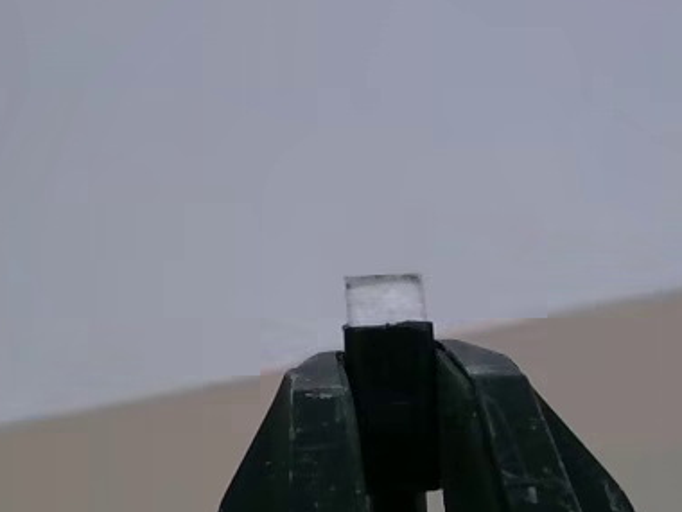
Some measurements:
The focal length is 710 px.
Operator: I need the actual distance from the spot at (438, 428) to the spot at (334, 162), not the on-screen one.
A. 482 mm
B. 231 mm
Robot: A.
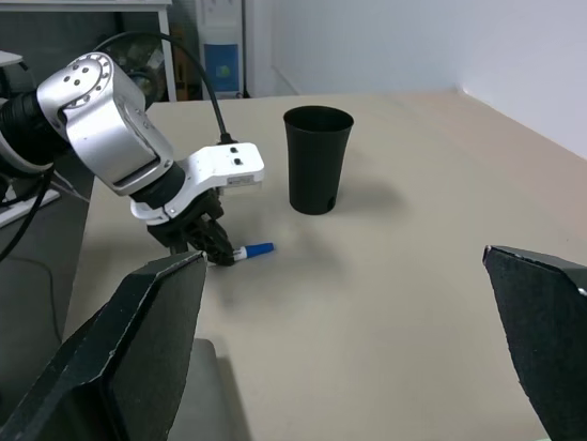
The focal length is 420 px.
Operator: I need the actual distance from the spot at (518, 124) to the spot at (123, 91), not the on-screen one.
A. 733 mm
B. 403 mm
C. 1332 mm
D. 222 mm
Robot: A.
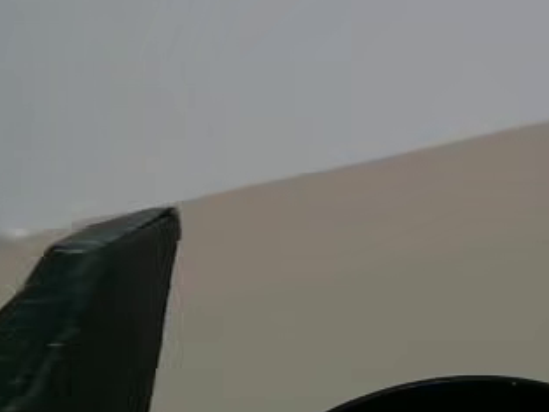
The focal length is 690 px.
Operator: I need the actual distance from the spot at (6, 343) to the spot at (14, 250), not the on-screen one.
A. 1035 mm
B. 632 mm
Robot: B.
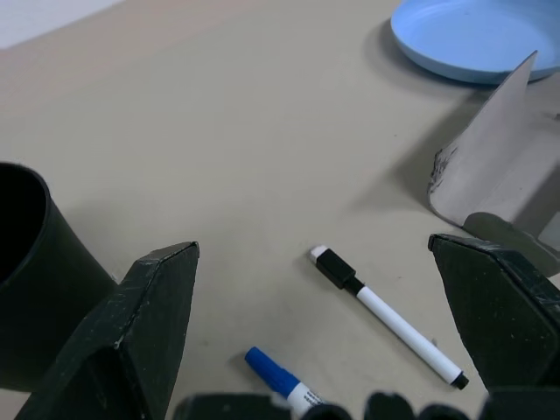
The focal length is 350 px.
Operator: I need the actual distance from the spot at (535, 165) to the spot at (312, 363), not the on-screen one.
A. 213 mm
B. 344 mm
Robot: A.
